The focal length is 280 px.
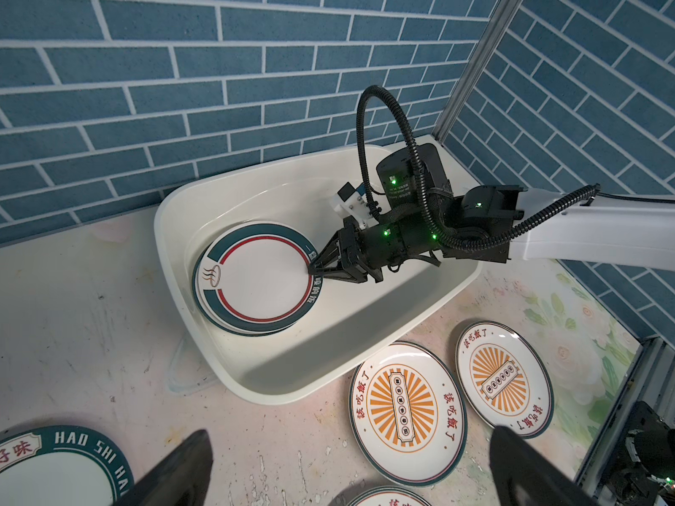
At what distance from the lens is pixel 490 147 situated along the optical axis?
2.620 feet

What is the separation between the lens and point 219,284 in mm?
416

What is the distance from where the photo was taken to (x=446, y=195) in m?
0.325

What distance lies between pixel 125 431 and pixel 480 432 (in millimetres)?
475

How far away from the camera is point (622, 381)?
524 mm

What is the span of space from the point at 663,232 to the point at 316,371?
381mm

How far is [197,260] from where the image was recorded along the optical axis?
0.430 metres

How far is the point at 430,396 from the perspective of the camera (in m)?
0.416

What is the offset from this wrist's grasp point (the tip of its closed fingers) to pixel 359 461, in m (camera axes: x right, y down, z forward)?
(0.026, 0.196, 0.261)

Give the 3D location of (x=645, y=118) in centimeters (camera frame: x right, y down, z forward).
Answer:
(59.7, -24.2, 54.8)

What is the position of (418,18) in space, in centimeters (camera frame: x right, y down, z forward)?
(15.5, -41.0, 56.6)

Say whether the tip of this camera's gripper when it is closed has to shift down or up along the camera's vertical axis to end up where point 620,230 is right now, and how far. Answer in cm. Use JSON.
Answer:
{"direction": "up", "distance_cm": 7.6}

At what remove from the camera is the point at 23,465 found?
0.282 meters

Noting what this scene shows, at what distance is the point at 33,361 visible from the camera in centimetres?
34.1

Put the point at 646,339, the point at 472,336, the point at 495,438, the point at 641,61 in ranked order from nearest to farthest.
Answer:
the point at 495,438, the point at 472,336, the point at 641,61, the point at 646,339

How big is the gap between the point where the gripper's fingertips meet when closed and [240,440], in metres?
0.317

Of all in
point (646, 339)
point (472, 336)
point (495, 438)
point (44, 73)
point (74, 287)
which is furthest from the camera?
point (646, 339)

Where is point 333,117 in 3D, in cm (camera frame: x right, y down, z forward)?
(-0.7, -26.0, 61.7)

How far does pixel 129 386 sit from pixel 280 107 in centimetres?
45.6

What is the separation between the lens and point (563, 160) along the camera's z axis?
0.671 meters

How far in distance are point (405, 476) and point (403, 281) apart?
28.6cm

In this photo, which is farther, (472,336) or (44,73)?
(472,336)

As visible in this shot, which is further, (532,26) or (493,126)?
(493,126)

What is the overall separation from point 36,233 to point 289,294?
1.270ft

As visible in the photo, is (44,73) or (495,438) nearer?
(495,438)

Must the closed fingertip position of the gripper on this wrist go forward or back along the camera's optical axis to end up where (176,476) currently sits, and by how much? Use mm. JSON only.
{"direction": "back", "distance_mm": 19}

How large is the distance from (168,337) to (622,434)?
0.751m
